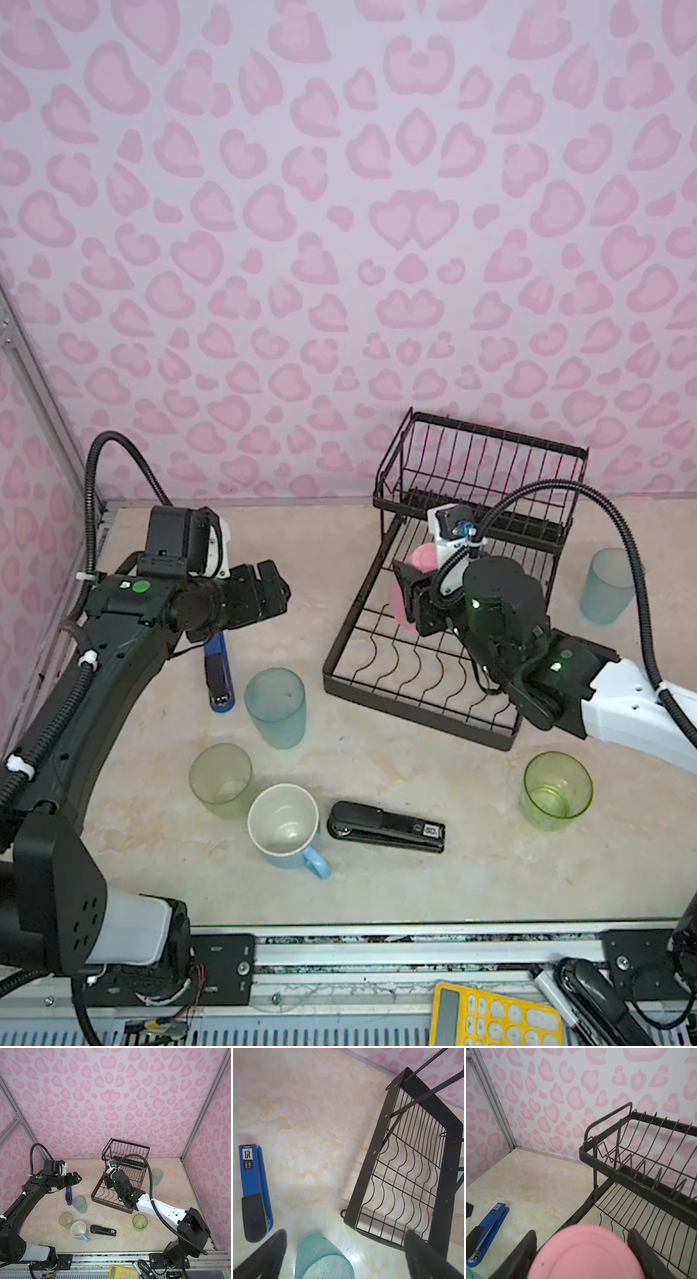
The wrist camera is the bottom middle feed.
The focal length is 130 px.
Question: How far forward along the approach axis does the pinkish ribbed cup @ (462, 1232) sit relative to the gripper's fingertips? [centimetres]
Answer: I'd say 15.9 cm.

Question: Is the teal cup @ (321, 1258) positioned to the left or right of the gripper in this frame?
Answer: left

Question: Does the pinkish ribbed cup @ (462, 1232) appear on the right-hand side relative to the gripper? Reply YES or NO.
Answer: YES

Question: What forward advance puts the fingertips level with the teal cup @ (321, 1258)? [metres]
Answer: The teal cup @ (321, 1258) is 0.036 m ahead.

